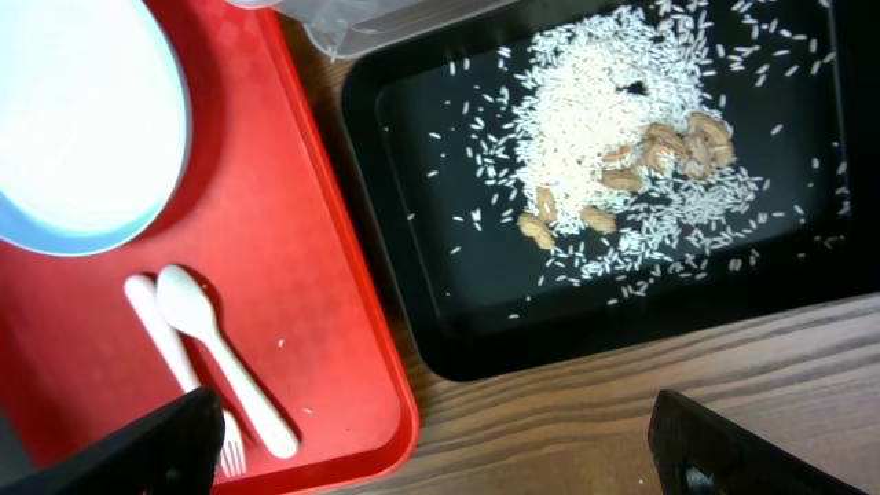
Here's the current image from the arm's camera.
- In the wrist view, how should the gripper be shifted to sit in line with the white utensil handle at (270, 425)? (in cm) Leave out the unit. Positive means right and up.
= -11.8, -17.5
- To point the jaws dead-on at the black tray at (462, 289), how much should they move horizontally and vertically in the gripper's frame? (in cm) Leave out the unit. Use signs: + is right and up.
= 1.6, -7.2
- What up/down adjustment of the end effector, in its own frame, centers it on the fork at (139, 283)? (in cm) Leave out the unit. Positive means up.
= -7.6
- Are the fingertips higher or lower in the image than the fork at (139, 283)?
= lower
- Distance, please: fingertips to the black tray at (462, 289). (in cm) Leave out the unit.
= 19.0
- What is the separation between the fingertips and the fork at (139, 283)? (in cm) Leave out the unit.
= 28.7
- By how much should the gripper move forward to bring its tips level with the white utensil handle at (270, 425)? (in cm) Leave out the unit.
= 16.0
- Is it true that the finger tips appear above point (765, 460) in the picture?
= yes
